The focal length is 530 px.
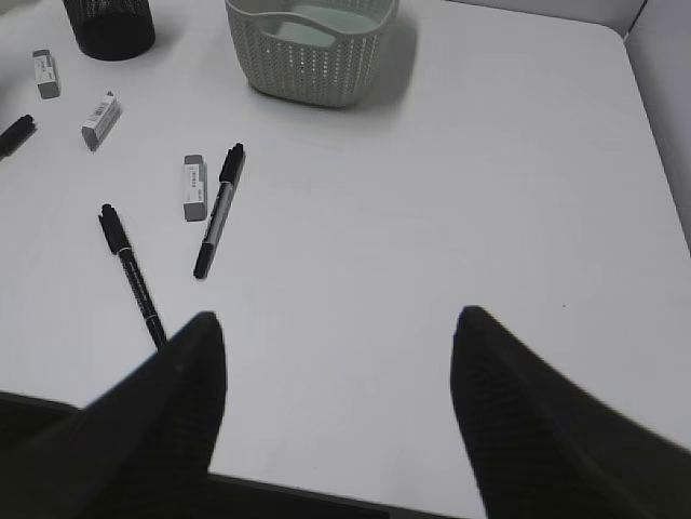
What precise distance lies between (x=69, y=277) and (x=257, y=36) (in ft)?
0.812

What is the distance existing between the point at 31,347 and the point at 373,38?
34.4 cm

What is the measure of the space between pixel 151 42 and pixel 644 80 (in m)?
0.546

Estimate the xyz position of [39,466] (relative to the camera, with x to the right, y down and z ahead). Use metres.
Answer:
(-0.038, 0.028, 0.065)

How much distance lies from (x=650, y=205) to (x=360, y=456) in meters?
0.339

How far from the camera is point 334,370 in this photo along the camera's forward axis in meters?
0.352

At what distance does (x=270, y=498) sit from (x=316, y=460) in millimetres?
34

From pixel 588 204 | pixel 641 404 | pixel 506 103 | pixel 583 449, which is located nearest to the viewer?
pixel 583 449

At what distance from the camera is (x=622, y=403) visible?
1.163 ft

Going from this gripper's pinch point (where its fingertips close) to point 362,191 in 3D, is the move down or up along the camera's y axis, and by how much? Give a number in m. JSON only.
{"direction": "up", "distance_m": 0.066}

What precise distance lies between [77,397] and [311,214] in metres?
0.208

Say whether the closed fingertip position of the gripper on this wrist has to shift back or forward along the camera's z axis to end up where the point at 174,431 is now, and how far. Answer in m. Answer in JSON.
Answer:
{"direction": "back", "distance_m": 0.034}

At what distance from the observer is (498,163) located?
48.8 cm

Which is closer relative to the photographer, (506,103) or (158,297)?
(158,297)

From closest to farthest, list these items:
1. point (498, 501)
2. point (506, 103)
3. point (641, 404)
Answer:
1. point (498, 501)
2. point (641, 404)
3. point (506, 103)

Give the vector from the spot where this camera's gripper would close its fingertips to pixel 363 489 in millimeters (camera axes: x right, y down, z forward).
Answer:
(10, 120, 189)

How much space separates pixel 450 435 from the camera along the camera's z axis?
0.332 metres

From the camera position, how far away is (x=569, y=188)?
474 mm

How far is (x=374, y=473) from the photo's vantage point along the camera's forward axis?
31.6 centimetres

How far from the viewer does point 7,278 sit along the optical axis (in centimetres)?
37.5

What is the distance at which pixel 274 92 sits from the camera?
1.676 feet

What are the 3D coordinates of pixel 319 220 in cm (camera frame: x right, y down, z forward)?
(-2.3, -1.6, 43.0)

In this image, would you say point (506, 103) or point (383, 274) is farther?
point (506, 103)

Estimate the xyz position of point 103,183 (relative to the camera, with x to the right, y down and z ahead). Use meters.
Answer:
(-0.200, -0.046, 0.436)

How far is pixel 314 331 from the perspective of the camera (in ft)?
1.209

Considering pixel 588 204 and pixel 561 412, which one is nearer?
pixel 561 412

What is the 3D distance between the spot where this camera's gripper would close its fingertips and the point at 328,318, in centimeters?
25.6
